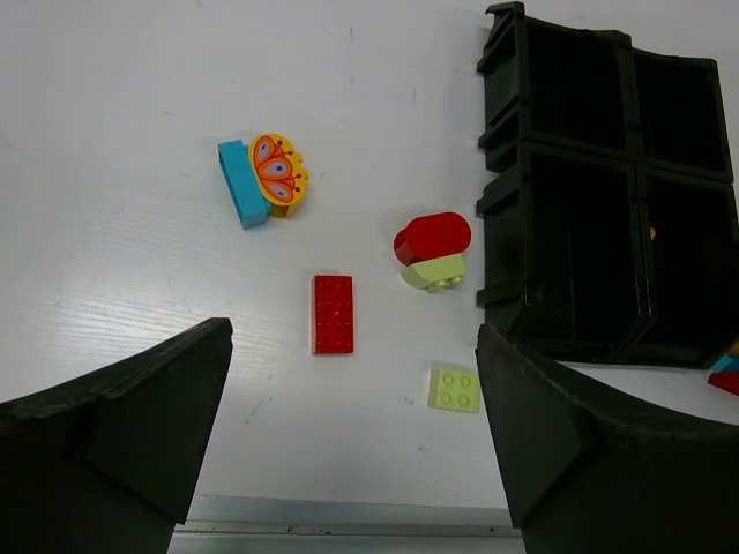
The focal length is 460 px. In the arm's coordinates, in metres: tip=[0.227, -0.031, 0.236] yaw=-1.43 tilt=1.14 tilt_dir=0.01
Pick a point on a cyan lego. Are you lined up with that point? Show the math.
Cyan lego: pixel (252, 208)
Spot straight below the gripper: (281, 367)
Offset right in the picture ≈ -0.033 m
Offset up in the picture ≈ 0.119 m
Picture right, in the arm's axes = (cos(yaw), sin(yaw)) = (cos(-1.43), sin(-1.43)) = (0.140, -0.990)
Picture up, in the arm's axes = (-sin(yaw), cos(yaw)) = (0.990, 0.140)
Move = offset right · picture right + offset up · picture up = -0.033 · (0.140, -0.990) + 0.119 · (0.990, 0.140) = (0.113, 0.049) m
Goal = tip + move = (0.227, -0.031) + (0.113, 0.049) = (0.340, 0.018) m
Length of the move = √(0.113² + 0.049²) = 0.123 m
Lined up (within 0.02 m)? 0.123 ≥ 0.02, so no
